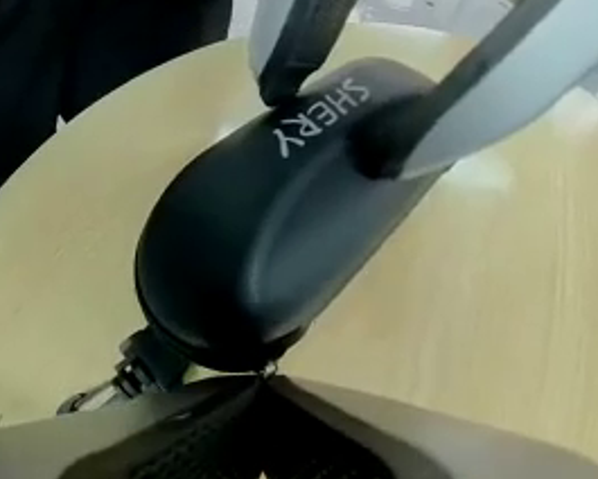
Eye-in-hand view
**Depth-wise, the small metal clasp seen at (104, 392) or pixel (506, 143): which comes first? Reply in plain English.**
Comparing the small metal clasp seen at (104, 392) with pixel (506, 143), the nearer to the camera is the small metal clasp seen at (104, 392).

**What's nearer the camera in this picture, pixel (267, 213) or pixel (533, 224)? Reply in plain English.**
Between pixel (267, 213) and pixel (533, 224), the one that comes first in depth is pixel (267, 213).

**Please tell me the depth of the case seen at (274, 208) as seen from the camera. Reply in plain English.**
The depth at the case seen at (274, 208) is 11.0 cm.

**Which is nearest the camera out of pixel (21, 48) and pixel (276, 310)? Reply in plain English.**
When pixel (21, 48) and pixel (276, 310) are compared by distance to the camera, the closer is pixel (276, 310).

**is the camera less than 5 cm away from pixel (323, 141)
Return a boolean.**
false

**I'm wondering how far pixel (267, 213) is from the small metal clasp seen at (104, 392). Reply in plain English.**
The direct distance between the small metal clasp seen at (104, 392) and pixel (267, 213) works out to 9.1 cm.

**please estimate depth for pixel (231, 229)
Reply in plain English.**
The z-distance from the camera to pixel (231, 229) is 10.9 cm.

